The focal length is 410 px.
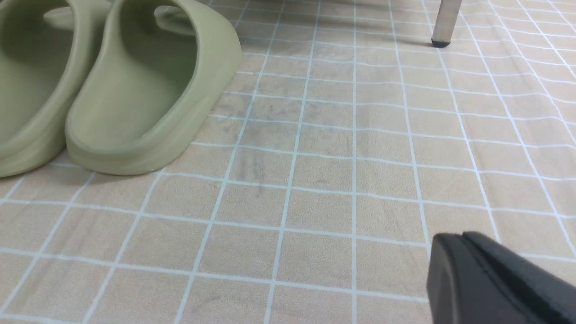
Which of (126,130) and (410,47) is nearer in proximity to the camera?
(126,130)

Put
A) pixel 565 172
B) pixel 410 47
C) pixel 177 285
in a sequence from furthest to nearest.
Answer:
pixel 410 47
pixel 565 172
pixel 177 285

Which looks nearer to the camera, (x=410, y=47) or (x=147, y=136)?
(x=147, y=136)

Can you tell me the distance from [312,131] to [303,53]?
5.83 inches

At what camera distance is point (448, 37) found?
1.583 feet

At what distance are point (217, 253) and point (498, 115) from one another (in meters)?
0.29

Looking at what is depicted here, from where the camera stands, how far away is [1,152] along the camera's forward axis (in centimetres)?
29.9

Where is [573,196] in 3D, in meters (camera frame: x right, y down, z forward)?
(0.217, 0.024, 0.311)

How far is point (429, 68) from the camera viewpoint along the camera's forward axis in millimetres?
453

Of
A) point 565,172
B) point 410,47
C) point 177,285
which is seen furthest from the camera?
point 410,47

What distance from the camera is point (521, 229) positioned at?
286mm

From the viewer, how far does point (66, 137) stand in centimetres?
30.8

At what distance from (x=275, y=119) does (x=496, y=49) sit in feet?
0.98

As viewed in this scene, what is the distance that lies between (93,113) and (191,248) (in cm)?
14.9

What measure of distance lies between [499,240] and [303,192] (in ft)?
0.46

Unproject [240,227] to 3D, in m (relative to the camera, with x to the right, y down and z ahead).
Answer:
(-0.033, 0.043, 0.283)

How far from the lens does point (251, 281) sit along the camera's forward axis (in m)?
0.25

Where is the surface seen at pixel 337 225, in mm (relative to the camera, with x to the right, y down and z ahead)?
(34, 42, 286)

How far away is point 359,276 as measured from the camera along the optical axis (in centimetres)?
25.4

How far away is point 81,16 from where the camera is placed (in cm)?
35.1

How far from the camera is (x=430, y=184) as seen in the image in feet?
1.04

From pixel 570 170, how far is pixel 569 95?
0.418ft

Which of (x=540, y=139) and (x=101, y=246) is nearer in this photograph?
(x=101, y=246)
